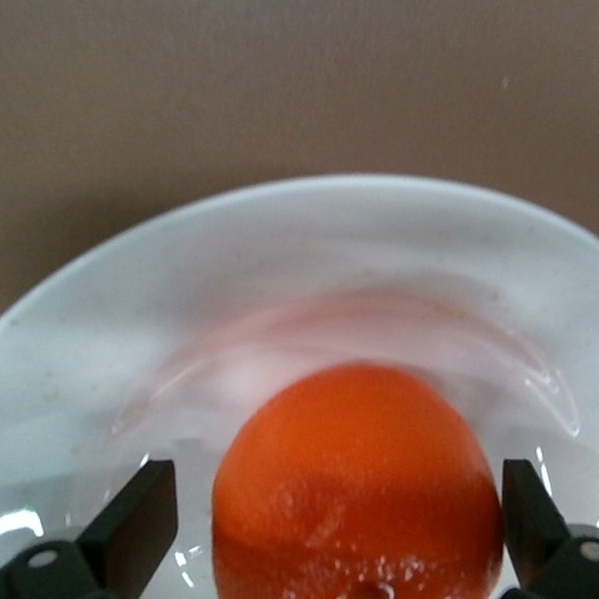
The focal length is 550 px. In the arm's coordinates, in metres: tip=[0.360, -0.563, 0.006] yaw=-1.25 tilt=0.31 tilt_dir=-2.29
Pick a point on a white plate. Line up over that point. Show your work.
White plate: at (147, 348)
Going straight down, the gripper lands at: (337, 448)
Gap right in the picture ≈ -0.046 m
Gap up in the picture ≈ 0.049 m
Picture right, in the arm's axes = (cos(yaw), sin(yaw)) = (cos(-1.25), sin(-1.25)) = (0.315, -0.949)
Picture up, in the arm's axes = (-sin(yaw), cos(yaw)) = (0.949, 0.315)
Move = gap right × picture right + gap up × picture up = -0.046 × (0.315, -0.949) + 0.049 × (0.949, 0.315) = (0.032, 0.059) m
Target = tip + move = (0.360, -0.563) + (0.032, 0.059) = (0.392, -0.504) m
Distance to move = √(0.032² + 0.059²) = 0.067 m
Lined up to begin with (within 0.02 m)? 0.067 ≥ 0.02, so no
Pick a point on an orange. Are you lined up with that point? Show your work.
Orange: at (352, 491)
Going straight down, the gripper lands at: (337, 448)
Gap right in the picture ≈ 0.000 m
Gap up in the picture ≈ 0.028 m (measured in the arm's xy plane; from this camera angle, the point appears below the landing spot)
Picture right, in the arm's axes = (cos(yaw), sin(yaw)) = (cos(-1.25), sin(-1.25)) = (0.315, -0.949)
Picture up, in the arm's axes = (-sin(yaw), cos(yaw)) = (0.949, 0.315)
Move = gap right × picture right + gap up × picture up = 0.000 × (0.315, -0.949) + 0.028 × (0.949, 0.315) = (0.027, 0.009) m
Target = tip + move = (0.360, -0.563) + (0.027, 0.009) = (0.387, -0.554) m
Distance to move = √(0.027² + 0.009²) = 0.028 m
Lined up (within 0.02 m)? 0.028 ≥ 0.02, so no
